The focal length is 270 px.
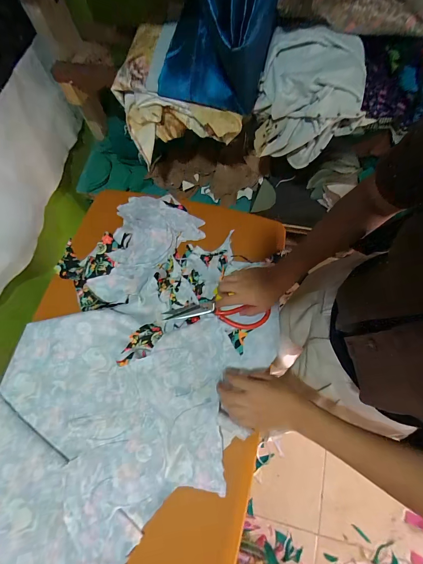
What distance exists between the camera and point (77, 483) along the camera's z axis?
0.438 m

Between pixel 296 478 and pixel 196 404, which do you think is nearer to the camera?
pixel 196 404

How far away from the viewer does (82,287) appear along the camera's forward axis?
0.549 metres

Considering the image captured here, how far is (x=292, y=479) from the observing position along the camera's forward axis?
1040mm

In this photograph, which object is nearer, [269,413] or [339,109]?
[269,413]

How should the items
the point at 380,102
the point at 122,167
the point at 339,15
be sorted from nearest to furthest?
the point at 339,15
the point at 380,102
the point at 122,167

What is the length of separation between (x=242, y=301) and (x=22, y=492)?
485 millimetres

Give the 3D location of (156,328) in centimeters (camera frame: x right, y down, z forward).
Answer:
(-10.8, 9.2, 52.6)

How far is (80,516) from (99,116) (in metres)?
0.919

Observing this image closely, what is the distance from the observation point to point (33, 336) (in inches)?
20.91

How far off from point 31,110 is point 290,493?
148.1 cm

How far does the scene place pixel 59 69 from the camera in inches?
22.57

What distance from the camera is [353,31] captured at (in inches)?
17.18

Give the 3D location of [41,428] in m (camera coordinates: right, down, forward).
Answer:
(-0.302, 0.261, 0.476)

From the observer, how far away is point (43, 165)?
2.332 feet

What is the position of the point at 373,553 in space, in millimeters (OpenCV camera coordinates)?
(572, 957, 945)

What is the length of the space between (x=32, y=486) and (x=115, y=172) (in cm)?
75.5

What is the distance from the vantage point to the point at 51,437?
18.52 inches

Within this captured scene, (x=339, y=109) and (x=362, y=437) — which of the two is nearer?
(x=362, y=437)

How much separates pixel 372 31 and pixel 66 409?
829mm

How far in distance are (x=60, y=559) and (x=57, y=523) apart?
47 millimetres

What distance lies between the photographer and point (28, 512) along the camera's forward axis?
17.07 inches

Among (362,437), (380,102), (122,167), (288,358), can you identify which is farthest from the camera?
(288,358)
